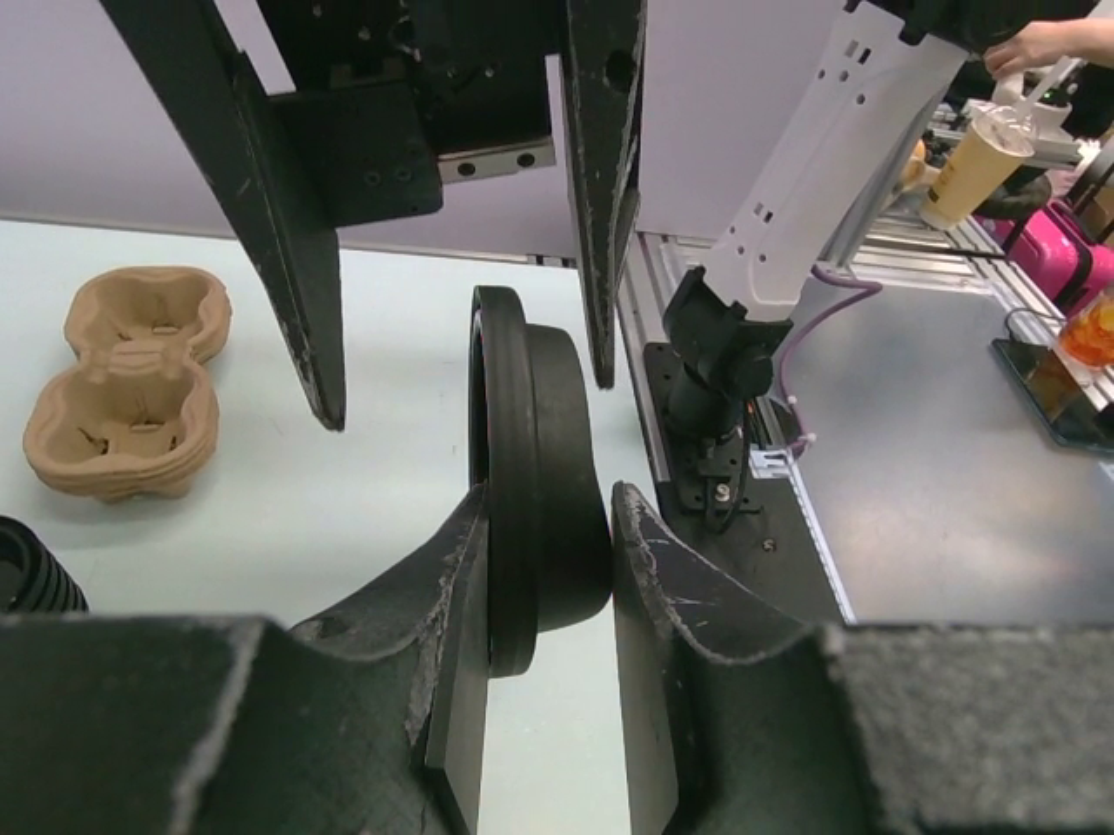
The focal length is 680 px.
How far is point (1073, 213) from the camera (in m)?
0.98
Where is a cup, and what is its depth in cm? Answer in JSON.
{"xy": [996, 143], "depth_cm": 85.6}
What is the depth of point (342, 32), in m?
0.18
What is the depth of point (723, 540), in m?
0.53
